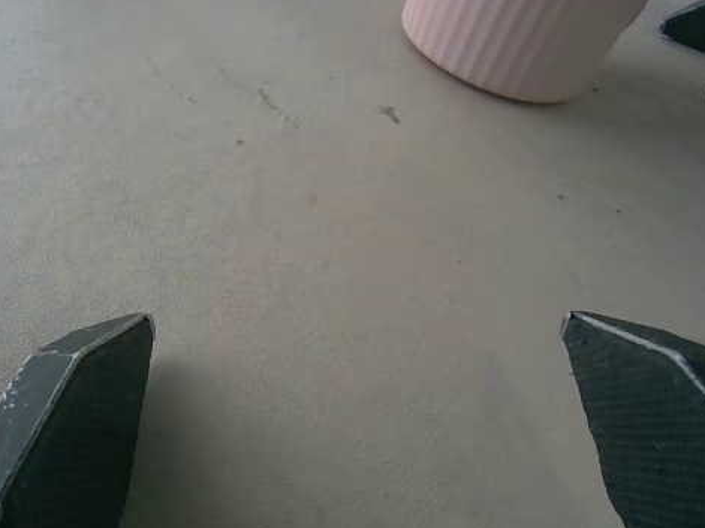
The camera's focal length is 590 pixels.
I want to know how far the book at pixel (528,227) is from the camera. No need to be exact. book not found
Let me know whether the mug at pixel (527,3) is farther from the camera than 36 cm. no
